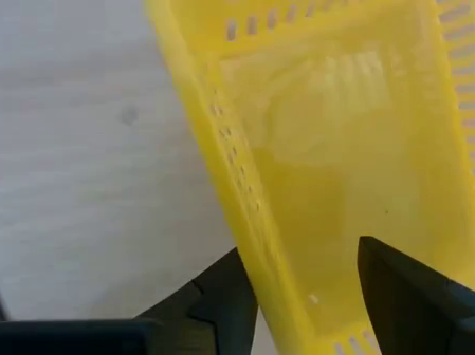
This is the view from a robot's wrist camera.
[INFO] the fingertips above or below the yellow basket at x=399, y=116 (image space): below
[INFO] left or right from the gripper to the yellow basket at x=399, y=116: right
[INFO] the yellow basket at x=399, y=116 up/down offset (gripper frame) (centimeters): up: 4
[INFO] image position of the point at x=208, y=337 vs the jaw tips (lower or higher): lower
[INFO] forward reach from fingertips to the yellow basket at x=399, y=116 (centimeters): 5
